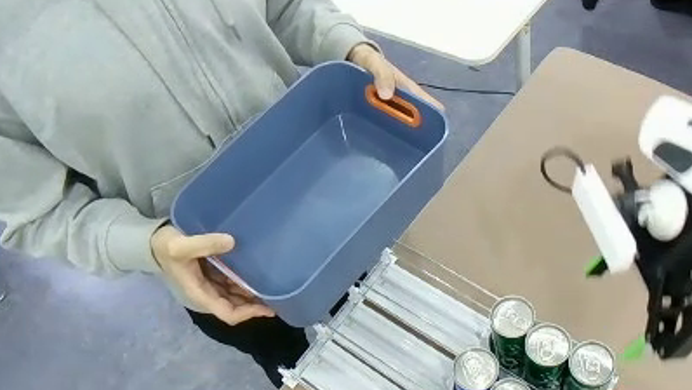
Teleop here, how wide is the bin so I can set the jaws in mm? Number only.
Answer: 273
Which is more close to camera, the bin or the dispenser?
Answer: bin
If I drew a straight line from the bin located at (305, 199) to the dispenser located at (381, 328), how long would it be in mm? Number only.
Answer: 220
